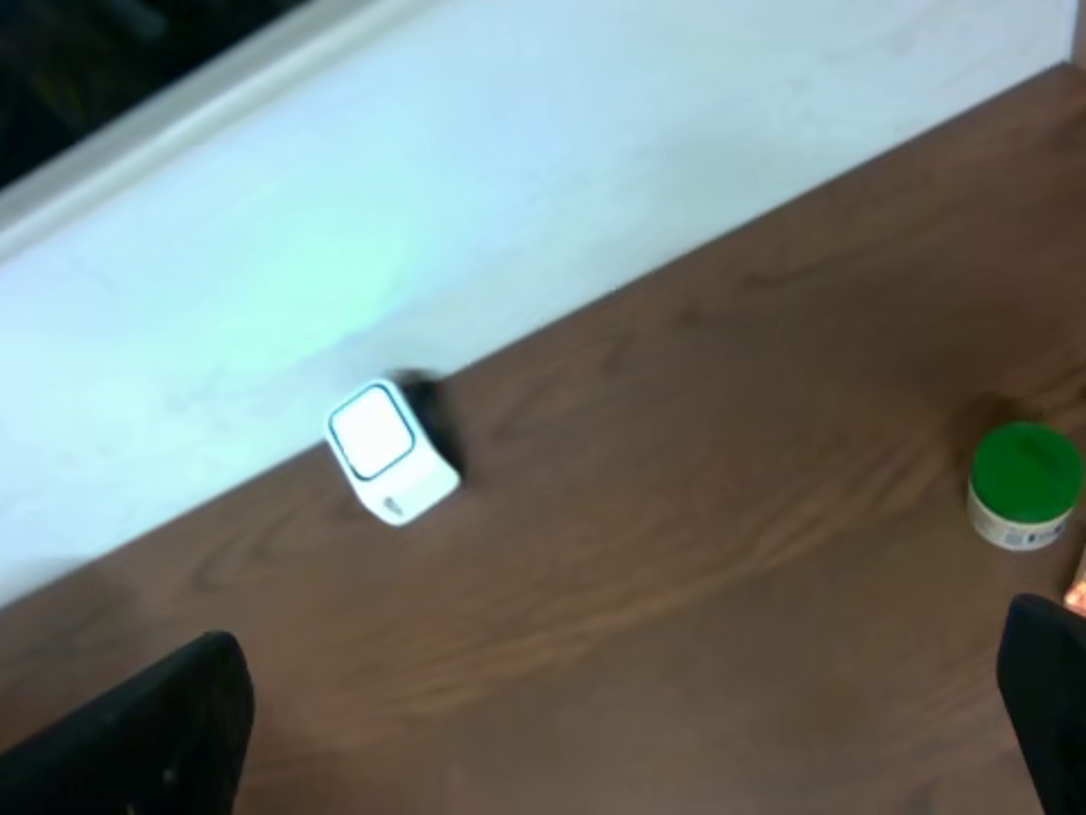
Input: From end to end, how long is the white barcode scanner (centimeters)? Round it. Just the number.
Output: 14
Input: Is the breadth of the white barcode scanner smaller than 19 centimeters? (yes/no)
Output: Yes
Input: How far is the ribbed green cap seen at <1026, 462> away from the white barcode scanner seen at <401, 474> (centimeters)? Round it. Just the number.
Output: 53
